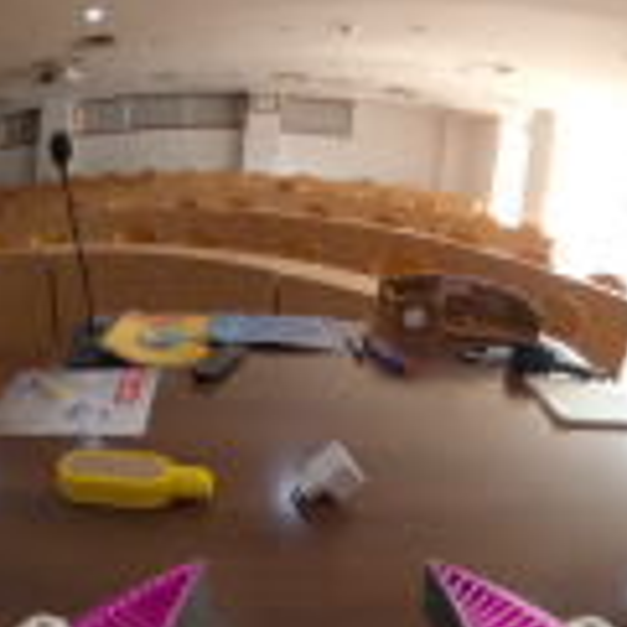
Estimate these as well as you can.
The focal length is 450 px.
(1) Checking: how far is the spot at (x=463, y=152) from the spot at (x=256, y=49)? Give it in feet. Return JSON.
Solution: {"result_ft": 14.4}
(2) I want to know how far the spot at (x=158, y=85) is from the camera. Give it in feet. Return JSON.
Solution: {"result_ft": 18.8}
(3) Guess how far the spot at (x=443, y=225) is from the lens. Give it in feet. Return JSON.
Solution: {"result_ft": 13.8}
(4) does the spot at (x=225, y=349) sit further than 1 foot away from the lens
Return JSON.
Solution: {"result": true}
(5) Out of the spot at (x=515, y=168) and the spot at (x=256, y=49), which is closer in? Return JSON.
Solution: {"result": "spot at (x=256, y=49)"}
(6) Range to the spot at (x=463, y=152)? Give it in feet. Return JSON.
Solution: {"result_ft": 23.3}
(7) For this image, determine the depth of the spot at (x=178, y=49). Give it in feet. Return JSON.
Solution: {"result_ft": 12.4}
